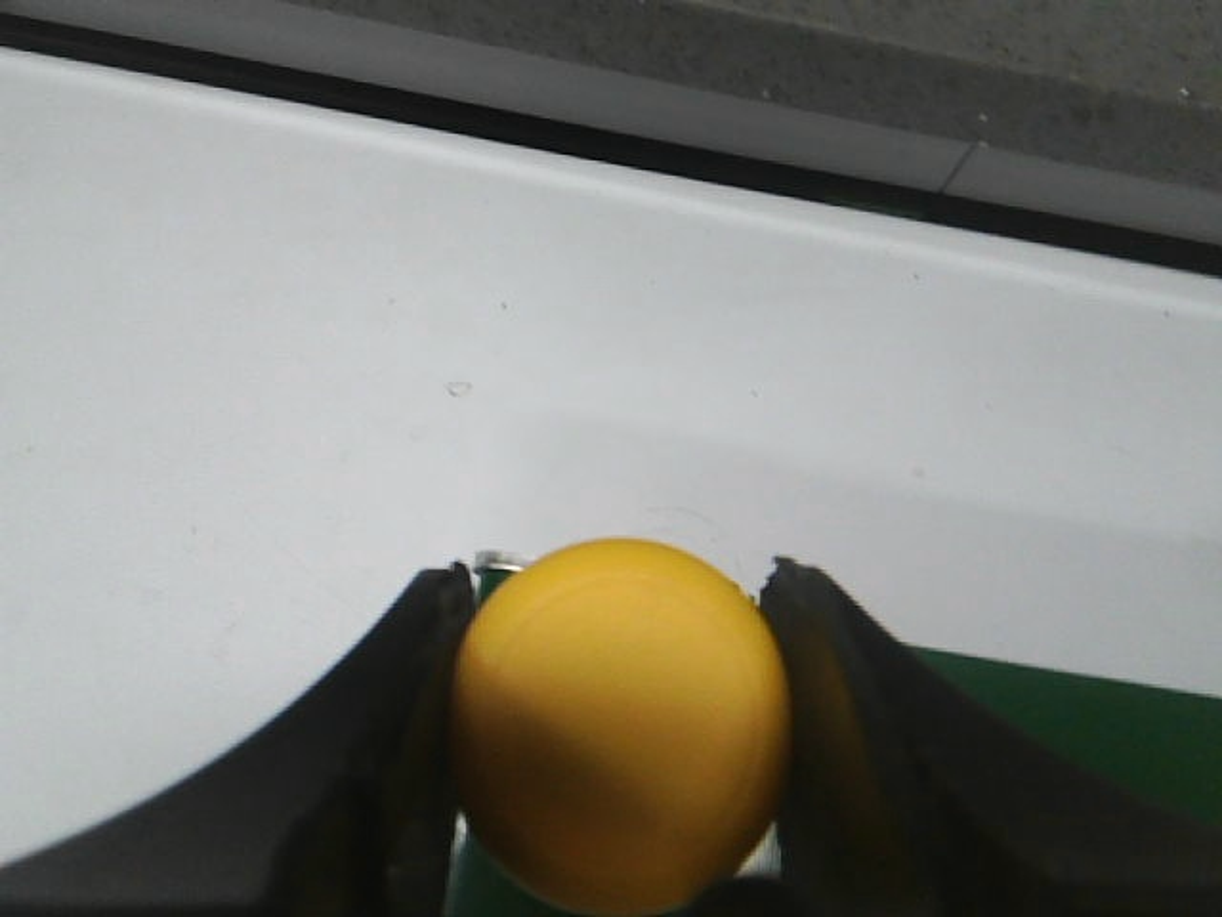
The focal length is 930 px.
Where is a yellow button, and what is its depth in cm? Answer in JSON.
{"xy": [621, 707], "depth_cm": 10.4}
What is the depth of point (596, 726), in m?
0.10
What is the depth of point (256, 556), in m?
0.33
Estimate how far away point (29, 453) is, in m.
0.34
